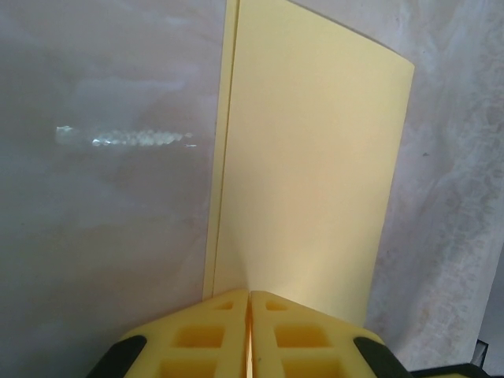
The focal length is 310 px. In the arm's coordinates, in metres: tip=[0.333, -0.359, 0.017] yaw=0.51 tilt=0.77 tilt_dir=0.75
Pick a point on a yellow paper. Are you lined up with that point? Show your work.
Yellow paper: pixel (319, 94)
Where the gripper would land, going straight down: (245, 302)
Error right in the picture ~ 0.030 m
Error up in the picture ~ 0.061 m
Picture right, in the arm's axes = (cos(yaw), sin(yaw)) = (cos(0.51), sin(0.51)) = (0.873, 0.488)
Picture up, in the arm's axes = (-sin(yaw), cos(yaw)) = (-0.488, 0.873)
Move = error right * picture right + error up * picture up = 0.030 * (0.873, 0.488) + 0.061 * (-0.488, 0.873) = (-0.004, 0.068) m
Goal = tip + move = (0.333, -0.359) + (-0.004, 0.068) = (0.329, -0.291) m
Length of the move = sqrt((-0.004)**2 + 0.068**2) = 0.068 m
Lined up (within 0.02 m)? 0.068 >= 0.02, so no
